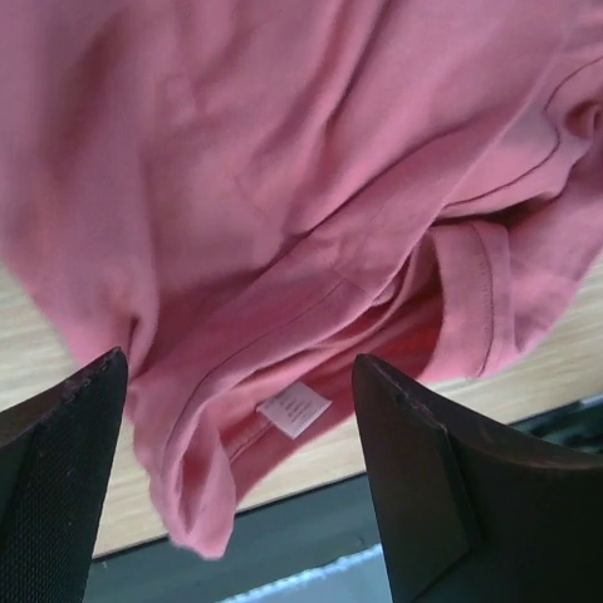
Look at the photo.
Q: would 130 mm of forward travel leave the gripper short of the fabric at (244, 194)
A: no
